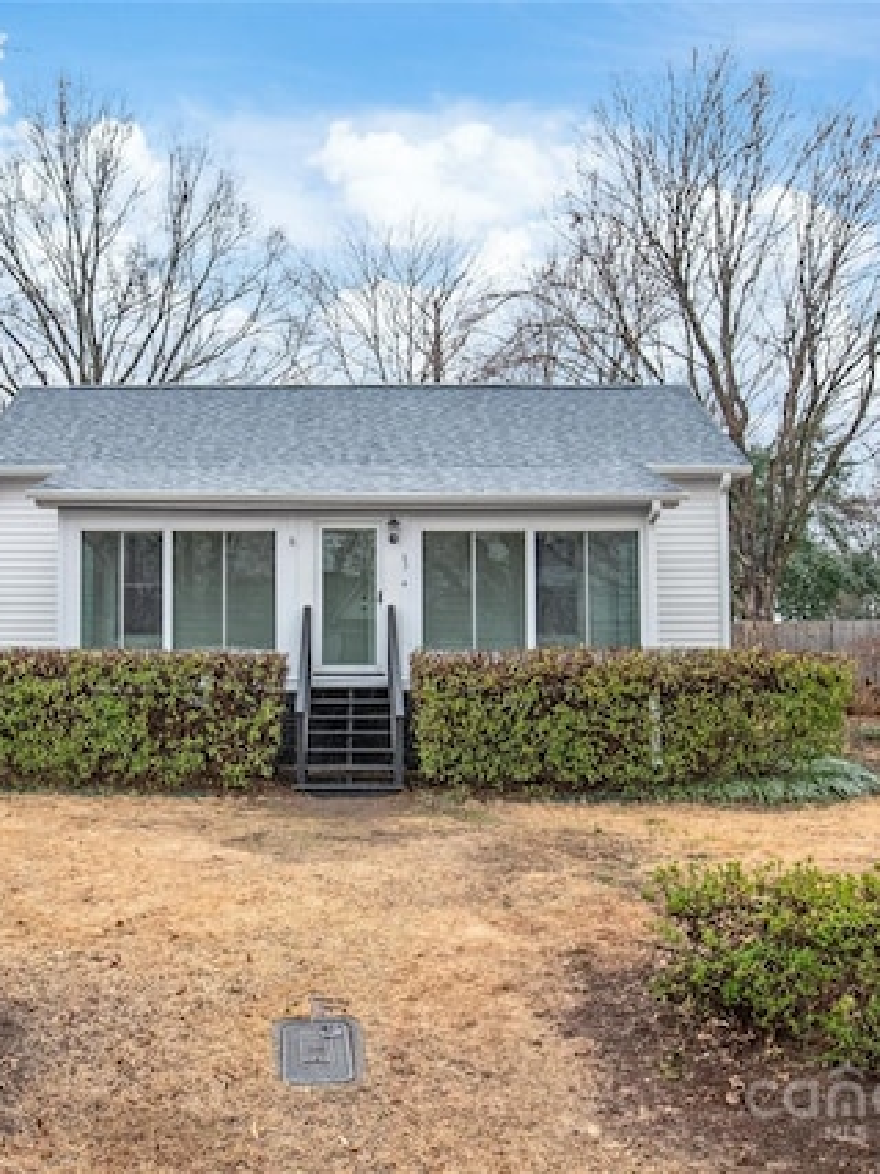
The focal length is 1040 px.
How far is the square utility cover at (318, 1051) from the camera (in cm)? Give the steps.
Opposite edges: (276, 1051), (362, 1051)
Real size ≈ 29.8 cm
Size in the image = 362 - 276 = 86 px
Distance = focal length · real size / size in the image = 1040 · 29.8 / 86 = 360.4 cm
